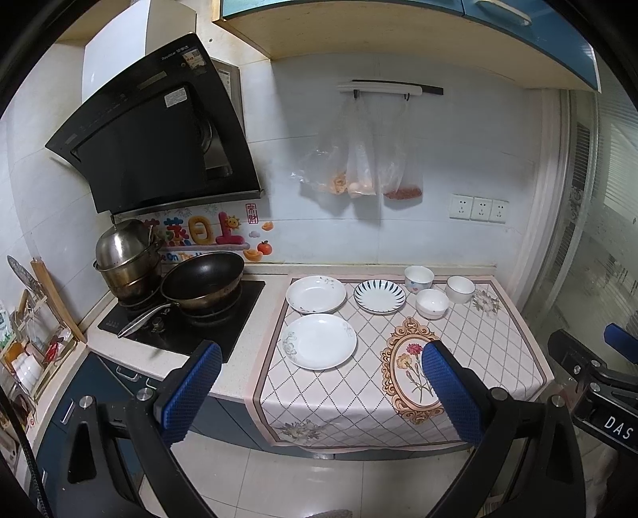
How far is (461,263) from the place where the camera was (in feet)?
2.90

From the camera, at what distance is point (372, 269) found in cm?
92.5

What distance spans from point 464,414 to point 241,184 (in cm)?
78.0

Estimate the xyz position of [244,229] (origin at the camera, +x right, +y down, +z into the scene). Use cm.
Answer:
(-29.5, -16.3, 89.6)

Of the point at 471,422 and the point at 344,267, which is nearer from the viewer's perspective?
the point at 471,422

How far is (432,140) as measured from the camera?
0.64 m

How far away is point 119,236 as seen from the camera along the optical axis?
67.2cm

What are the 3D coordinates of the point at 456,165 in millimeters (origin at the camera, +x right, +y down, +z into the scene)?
(450, -358, 674)

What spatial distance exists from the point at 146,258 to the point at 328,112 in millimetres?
802

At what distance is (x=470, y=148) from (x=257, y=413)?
102.4 cm

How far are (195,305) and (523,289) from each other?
1.18 meters

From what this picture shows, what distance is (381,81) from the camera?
554mm

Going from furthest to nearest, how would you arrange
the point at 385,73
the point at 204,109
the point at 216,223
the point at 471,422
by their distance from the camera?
the point at 216,223
the point at 385,73
the point at 204,109
the point at 471,422

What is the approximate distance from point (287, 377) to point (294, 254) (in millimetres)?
491

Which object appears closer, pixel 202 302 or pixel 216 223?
pixel 202 302

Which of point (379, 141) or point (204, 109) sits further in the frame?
point (379, 141)

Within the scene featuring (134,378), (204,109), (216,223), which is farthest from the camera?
(216,223)

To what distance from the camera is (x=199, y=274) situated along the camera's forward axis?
834 mm

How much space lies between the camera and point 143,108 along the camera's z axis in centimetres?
43.2

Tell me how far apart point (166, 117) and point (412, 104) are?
0.71 metres

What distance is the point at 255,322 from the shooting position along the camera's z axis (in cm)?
75.3

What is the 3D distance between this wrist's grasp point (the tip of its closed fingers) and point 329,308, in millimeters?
656

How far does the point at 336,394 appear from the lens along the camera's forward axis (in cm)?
53.1

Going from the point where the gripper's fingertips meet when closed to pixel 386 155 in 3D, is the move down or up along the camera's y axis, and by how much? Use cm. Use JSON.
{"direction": "up", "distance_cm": 38.8}

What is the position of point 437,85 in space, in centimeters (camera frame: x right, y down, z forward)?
(35.7, -57.7, 53.3)

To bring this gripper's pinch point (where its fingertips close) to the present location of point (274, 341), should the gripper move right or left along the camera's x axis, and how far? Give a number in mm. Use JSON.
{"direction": "left", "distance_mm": 135}

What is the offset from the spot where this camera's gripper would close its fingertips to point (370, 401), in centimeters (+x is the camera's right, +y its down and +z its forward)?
(11.2, 26.4, 37.4)
